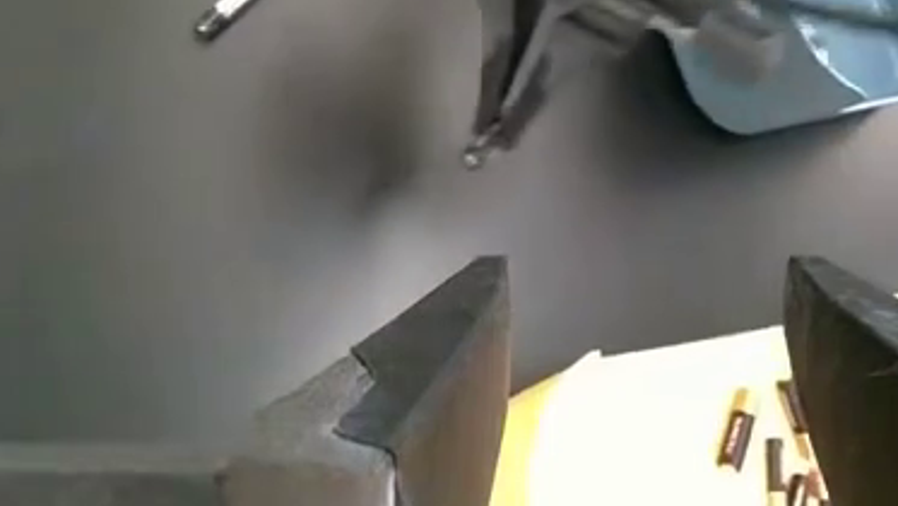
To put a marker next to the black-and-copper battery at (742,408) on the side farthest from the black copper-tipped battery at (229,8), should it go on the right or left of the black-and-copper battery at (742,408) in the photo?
Right.

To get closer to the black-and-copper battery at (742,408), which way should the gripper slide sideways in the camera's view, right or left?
Right.

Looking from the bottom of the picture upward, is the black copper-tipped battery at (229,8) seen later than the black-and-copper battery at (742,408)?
Yes.

